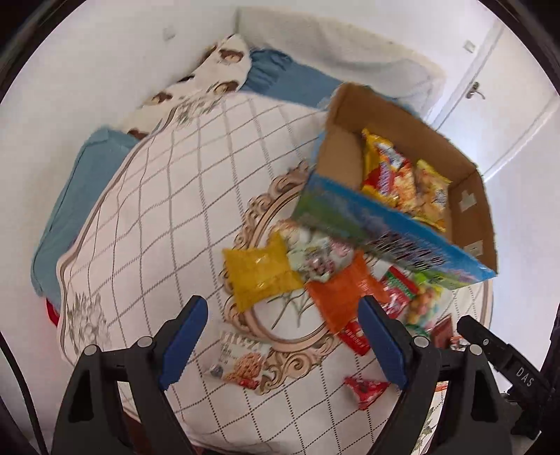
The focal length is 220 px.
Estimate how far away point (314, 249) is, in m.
0.294
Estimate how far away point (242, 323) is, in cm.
26.7
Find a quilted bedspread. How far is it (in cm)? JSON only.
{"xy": [157, 210], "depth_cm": 30.6}
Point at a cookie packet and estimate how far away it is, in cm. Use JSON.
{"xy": [241, 363], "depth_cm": 24.3}
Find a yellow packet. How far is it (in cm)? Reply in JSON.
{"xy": [258, 273], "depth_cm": 27.7}
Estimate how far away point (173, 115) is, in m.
0.423
